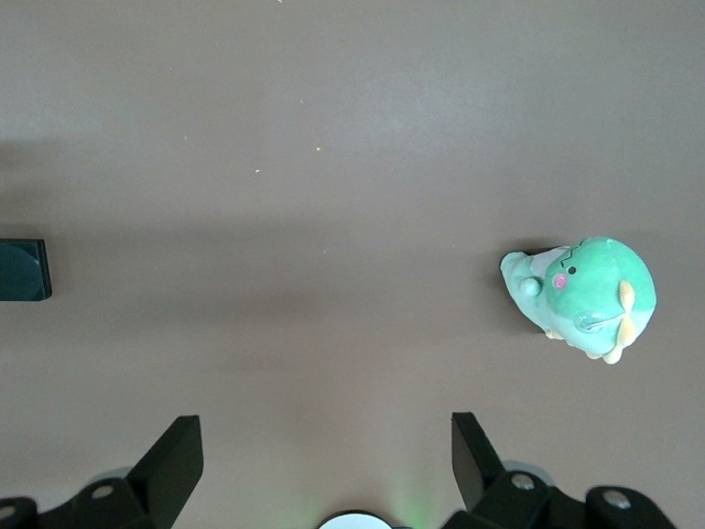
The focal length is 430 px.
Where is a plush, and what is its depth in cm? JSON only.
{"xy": [584, 295], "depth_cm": 42.4}
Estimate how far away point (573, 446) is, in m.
0.66
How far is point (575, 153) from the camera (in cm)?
55.1
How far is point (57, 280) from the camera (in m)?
0.58
